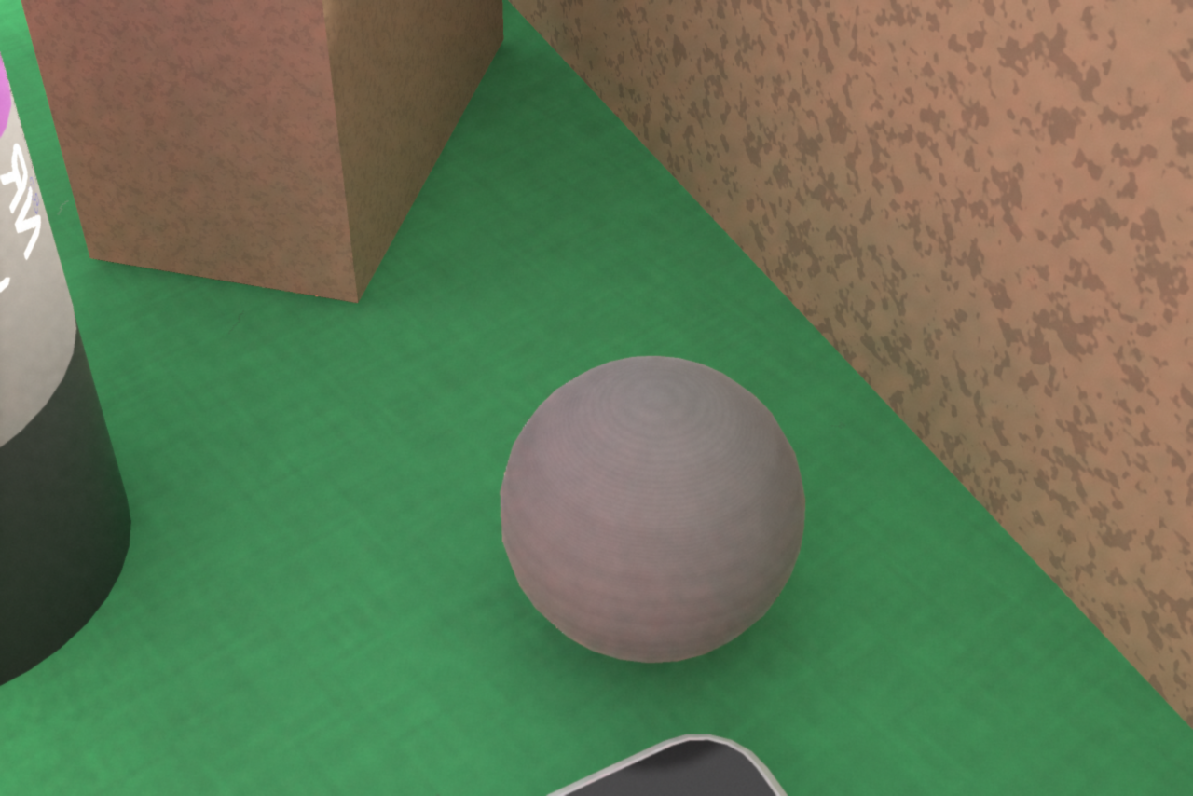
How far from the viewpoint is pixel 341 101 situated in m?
0.251

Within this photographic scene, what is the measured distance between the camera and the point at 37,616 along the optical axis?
212mm

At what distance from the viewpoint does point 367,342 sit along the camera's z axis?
270 millimetres

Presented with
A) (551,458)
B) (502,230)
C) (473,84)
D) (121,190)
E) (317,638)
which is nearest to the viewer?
(551,458)

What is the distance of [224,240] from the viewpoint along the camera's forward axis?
0.898 feet

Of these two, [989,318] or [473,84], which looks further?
[473,84]

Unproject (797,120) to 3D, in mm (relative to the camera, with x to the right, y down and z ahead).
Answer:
(34, -48, 259)

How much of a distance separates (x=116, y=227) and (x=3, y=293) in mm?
96

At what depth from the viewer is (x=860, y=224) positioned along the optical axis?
9.86 inches

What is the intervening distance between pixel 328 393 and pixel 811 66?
0.324 feet

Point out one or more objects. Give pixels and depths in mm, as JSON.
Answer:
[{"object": "ball", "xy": [652, 509], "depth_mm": 191}]

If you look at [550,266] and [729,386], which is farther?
[550,266]

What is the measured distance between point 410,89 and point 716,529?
5.12 inches

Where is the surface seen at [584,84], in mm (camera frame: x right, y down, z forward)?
(-3, -70, 334)

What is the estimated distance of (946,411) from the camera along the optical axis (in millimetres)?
244

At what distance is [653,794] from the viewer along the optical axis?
19.4 cm

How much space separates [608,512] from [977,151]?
7.7 cm

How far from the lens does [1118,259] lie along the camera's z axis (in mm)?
197
